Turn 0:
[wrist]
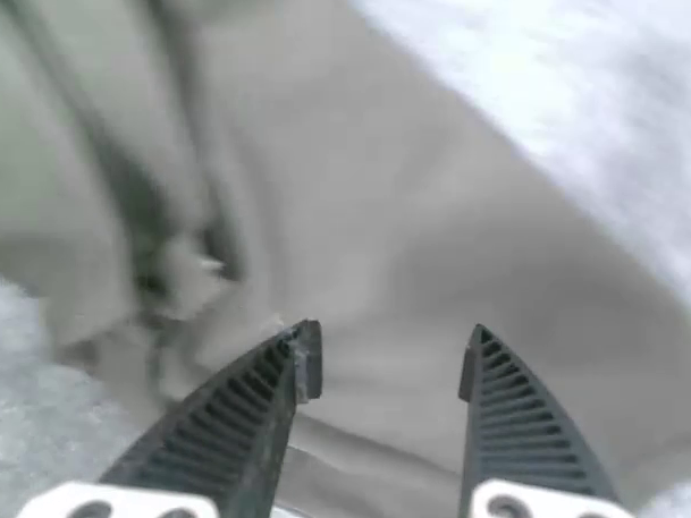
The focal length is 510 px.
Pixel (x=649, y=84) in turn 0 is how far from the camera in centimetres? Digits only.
15.3
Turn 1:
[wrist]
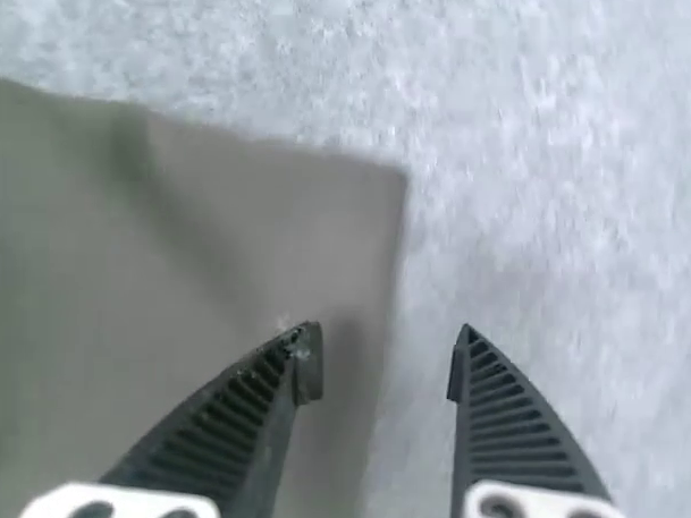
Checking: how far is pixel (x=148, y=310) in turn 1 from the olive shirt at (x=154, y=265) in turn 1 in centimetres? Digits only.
1.4
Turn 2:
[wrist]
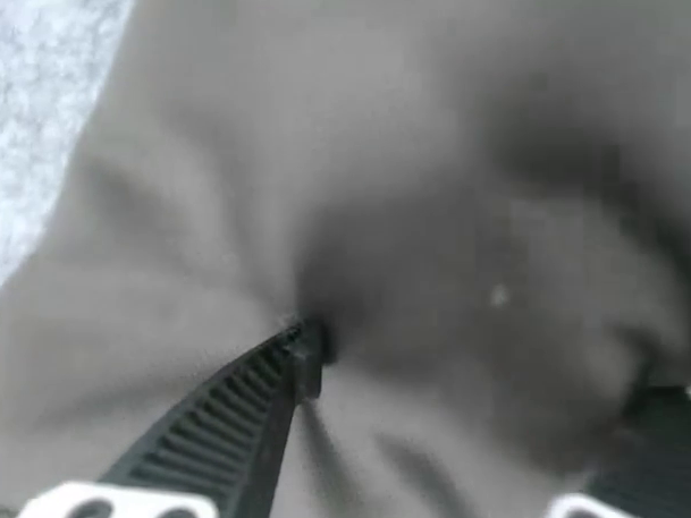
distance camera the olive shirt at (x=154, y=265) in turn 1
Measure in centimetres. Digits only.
16.0
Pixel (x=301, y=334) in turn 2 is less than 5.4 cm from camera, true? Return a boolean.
False
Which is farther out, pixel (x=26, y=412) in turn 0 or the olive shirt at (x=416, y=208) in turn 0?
pixel (x=26, y=412) in turn 0
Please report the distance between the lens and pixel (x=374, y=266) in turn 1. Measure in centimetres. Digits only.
18.1
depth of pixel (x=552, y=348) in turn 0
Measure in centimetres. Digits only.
18.5
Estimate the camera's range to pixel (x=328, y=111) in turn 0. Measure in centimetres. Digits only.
15.6
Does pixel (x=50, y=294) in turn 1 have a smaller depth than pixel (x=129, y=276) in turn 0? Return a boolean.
True
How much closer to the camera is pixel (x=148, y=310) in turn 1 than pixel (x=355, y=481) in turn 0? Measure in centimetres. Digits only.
4.6
